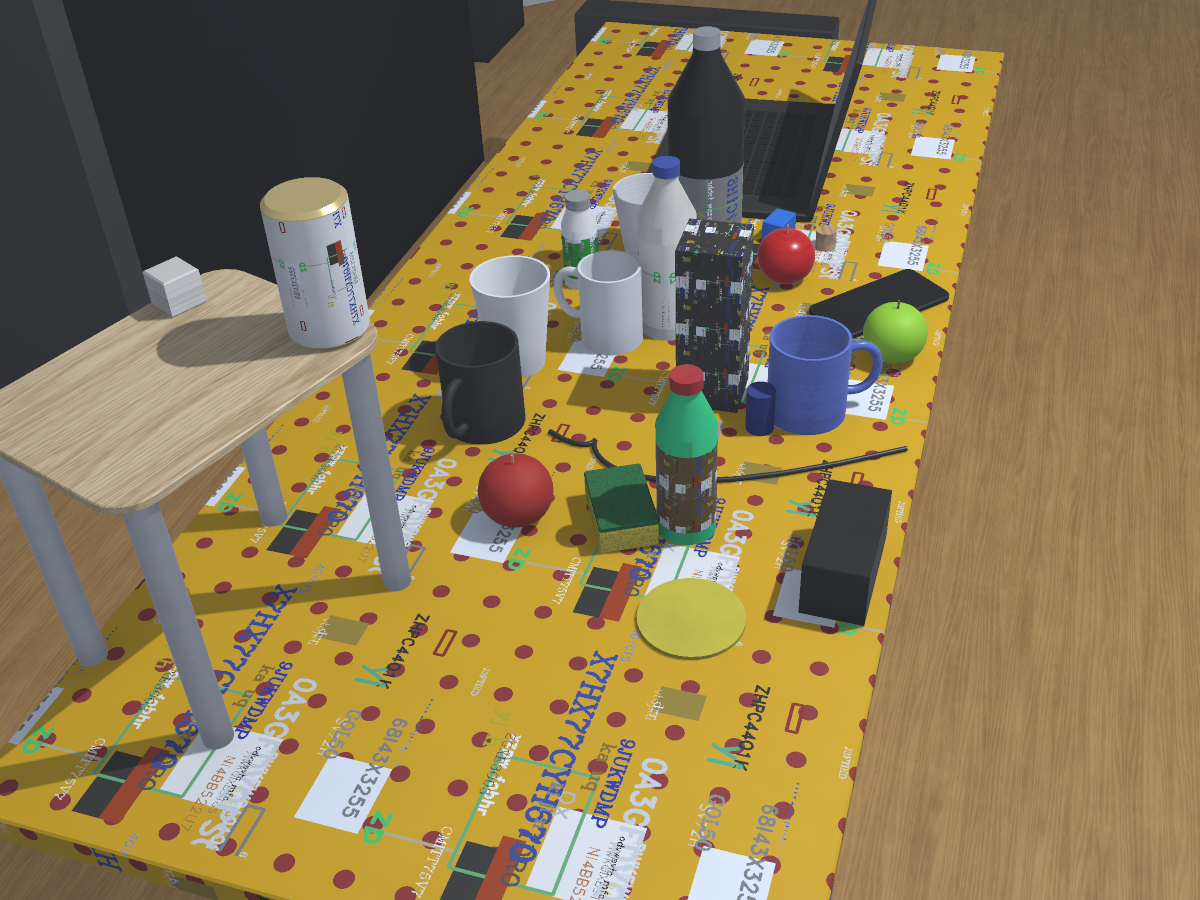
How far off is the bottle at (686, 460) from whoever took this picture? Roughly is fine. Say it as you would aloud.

one hundred nineteen centimetres

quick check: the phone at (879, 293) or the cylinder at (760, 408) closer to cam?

the cylinder

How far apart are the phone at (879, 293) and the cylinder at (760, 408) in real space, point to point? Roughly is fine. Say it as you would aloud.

thirty-one centimetres

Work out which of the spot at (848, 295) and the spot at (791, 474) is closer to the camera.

the spot at (791, 474)

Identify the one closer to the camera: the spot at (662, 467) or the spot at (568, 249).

the spot at (662, 467)

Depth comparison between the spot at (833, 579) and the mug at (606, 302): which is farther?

the mug at (606, 302)

